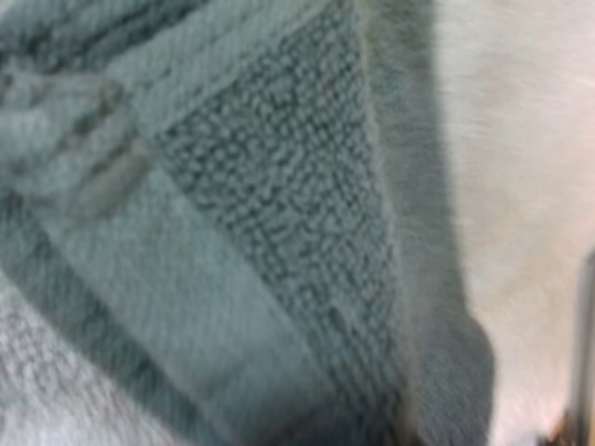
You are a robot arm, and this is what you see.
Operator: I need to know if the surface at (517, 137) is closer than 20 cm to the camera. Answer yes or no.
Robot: No.
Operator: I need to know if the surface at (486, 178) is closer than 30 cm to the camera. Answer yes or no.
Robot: Yes.
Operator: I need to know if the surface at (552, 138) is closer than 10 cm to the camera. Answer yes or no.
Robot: No.
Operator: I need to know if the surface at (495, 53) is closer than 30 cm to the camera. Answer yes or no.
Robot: Yes.
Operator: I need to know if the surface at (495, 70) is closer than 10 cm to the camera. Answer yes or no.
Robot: No.
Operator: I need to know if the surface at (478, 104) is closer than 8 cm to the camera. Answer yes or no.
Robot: No.
